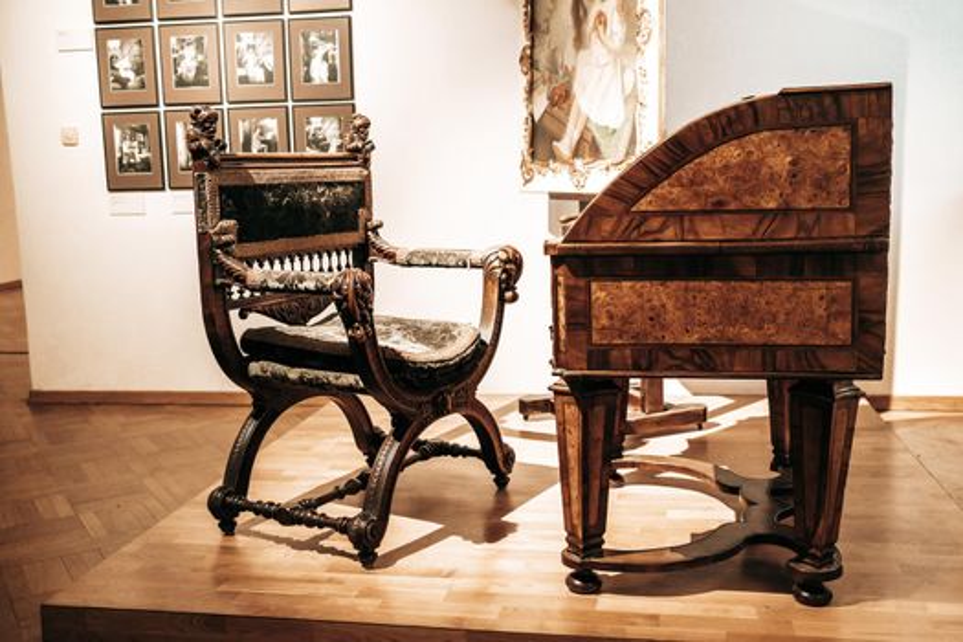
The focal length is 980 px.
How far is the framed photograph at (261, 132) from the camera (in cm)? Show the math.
Endpoints: (228, 129), (288, 129)
True size ≈ 29.7 cm
Size in the image = 288 - 228 = 60 px
Distance from the camera = focal length · true size / size in the image = 980 · 29.7 / 60 = 485.1 cm
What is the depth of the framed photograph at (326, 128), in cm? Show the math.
Endpoints: (292, 117), (352, 117)
True size ≈ 29.1 cm
Size in the image = 352 - 292 = 60 px
Distance from the camera = focal length · true size / size in the image = 980 · 29.1 / 60 = 475.3 cm
